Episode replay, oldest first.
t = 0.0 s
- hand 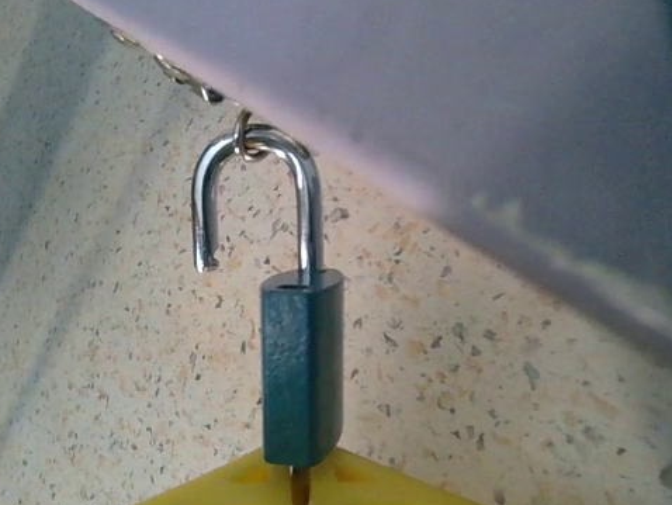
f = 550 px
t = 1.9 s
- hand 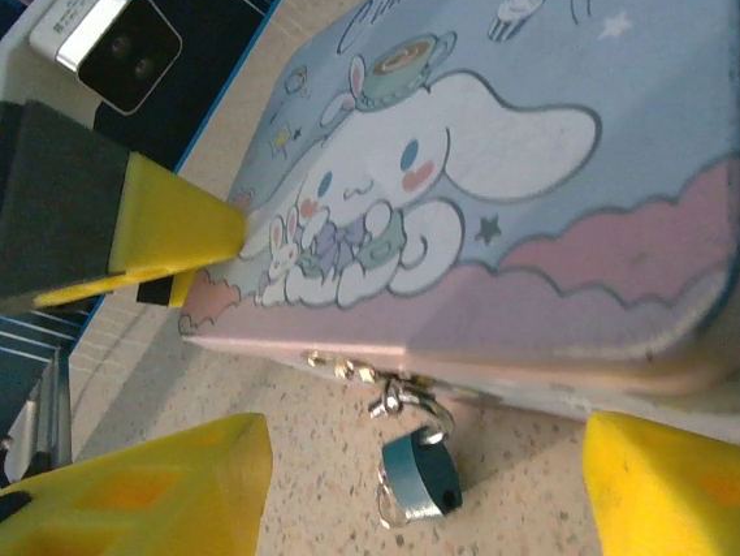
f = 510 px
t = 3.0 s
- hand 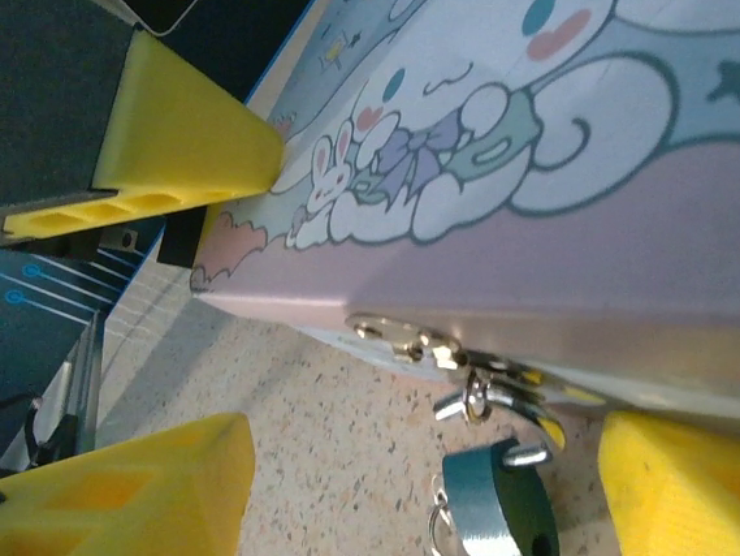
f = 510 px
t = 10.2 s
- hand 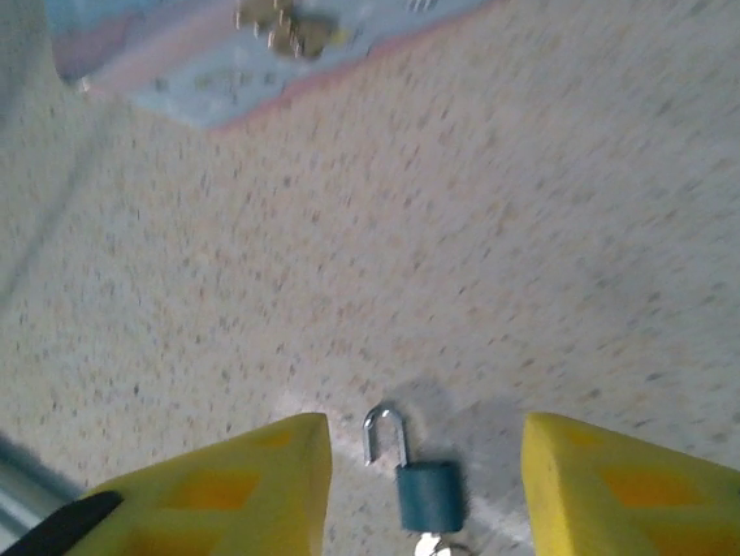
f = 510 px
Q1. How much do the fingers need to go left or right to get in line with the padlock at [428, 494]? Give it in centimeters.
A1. Right 0.2 cm

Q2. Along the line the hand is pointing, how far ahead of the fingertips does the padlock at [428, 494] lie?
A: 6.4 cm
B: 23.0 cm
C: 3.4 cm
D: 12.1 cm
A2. A

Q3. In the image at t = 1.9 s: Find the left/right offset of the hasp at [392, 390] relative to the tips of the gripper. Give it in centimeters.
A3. Left 0.8 cm

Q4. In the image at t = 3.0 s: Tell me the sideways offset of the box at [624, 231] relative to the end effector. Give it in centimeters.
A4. Right 1.8 cm

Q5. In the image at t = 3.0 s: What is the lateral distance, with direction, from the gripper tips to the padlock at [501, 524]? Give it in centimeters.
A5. Right 1.5 cm

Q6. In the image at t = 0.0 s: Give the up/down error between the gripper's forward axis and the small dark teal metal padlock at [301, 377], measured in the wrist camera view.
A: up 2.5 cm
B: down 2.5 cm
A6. A

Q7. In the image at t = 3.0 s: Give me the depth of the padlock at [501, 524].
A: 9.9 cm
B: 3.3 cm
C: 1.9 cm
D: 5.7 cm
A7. A

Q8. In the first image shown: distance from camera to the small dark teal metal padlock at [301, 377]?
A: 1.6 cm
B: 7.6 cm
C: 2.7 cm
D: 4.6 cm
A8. B

